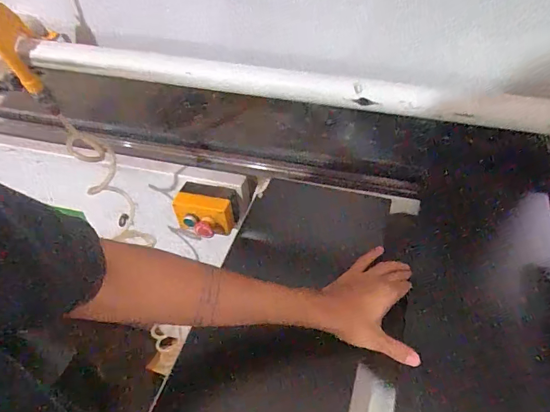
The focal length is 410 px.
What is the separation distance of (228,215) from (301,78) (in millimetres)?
373

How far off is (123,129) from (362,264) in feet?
2.078

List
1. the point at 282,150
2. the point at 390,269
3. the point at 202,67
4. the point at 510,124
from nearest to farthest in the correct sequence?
the point at 510,124 → the point at 202,67 → the point at 390,269 → the point at 282,150

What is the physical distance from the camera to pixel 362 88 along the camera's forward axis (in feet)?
1.405

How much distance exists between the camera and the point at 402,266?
0.579 meters

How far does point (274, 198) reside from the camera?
0.720 m

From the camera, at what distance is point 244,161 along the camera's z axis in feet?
2.715

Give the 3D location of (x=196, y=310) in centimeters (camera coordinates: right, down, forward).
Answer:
(-8.2, 11.0, 42.4)

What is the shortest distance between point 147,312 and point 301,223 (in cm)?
32.4

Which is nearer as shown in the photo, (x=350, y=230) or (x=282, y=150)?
(x=350, y=230)

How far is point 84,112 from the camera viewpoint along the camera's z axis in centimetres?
91.4

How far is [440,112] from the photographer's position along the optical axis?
16.33 inches

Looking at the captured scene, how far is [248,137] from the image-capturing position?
0.893 metres

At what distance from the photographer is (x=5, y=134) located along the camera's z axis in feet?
3.030

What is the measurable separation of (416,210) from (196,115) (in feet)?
1.590

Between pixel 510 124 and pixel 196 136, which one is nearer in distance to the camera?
pixel 510 124

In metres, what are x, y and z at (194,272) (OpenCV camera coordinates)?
(-0.084, 0.069, 0.423)

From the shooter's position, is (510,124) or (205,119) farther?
(205,119)

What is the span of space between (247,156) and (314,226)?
24.5 cm

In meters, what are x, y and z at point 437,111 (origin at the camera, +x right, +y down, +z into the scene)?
(0.167, -0.097, 0.415)

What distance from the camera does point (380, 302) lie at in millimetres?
491

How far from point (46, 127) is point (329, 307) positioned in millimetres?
787

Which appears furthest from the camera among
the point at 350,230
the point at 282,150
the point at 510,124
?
the point at 282,150
